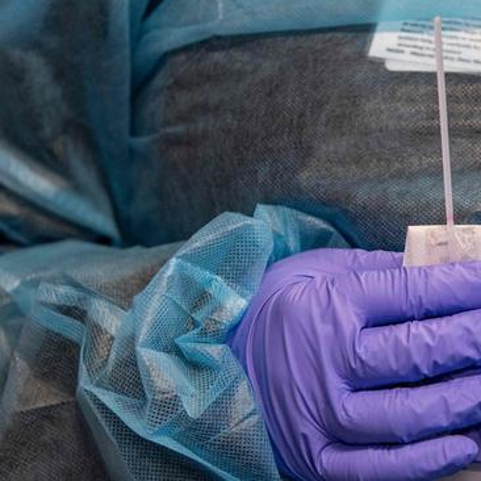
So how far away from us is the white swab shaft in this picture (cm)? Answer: 53.7 centimetres
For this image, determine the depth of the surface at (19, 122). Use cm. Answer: 66.1 centimetres
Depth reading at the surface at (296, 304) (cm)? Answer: 55.4 centimetres
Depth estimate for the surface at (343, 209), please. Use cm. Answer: 60.5 centimetres
